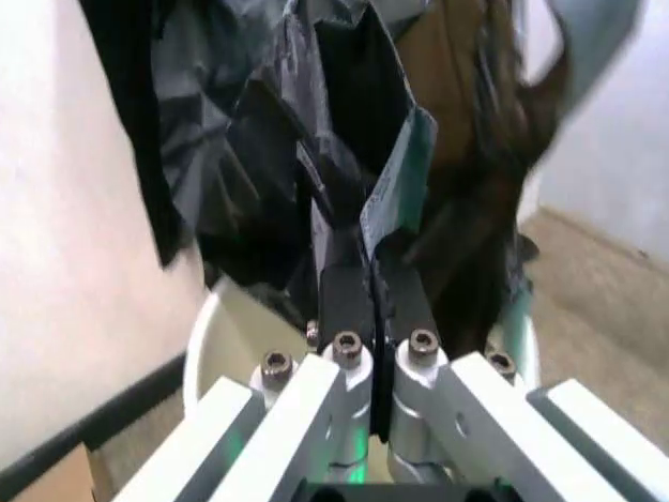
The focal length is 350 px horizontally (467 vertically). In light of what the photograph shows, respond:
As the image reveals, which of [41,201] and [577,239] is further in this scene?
[577,239]

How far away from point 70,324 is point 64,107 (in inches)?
8.64

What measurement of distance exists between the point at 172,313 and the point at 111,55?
294 millimetres

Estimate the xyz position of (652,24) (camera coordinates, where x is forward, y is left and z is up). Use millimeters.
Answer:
(520, -474, 254)

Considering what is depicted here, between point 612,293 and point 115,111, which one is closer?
point 115,111

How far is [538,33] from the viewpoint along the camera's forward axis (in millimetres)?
679

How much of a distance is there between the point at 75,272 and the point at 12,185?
0.334 ft

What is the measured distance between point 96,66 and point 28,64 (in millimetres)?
61

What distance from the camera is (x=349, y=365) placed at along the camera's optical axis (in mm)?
91

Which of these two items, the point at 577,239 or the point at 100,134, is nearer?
the point at 100,134

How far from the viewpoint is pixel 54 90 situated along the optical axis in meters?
0.381

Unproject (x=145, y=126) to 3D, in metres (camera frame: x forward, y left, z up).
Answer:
(0.383, 0.210, 0.103)

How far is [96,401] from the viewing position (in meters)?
0.522

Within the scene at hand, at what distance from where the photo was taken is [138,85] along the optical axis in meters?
0.371

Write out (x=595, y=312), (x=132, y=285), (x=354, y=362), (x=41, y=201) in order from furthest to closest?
1. (x=595, y=312)
2. (x=132, y=285)
3. (x=41, y=201)
4. (x=354, y=362)

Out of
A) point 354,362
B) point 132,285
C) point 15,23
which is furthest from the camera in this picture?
point 132,285

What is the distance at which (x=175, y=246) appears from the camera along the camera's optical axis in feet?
1.425

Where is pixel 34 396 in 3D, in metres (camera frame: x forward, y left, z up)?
(0.472, 0.415, -0.151)

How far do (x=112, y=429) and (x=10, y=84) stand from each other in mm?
392

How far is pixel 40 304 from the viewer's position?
1.447 ft

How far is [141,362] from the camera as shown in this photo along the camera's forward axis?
0.543 meters

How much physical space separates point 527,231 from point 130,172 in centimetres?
73.5

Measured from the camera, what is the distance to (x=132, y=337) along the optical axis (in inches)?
20.52
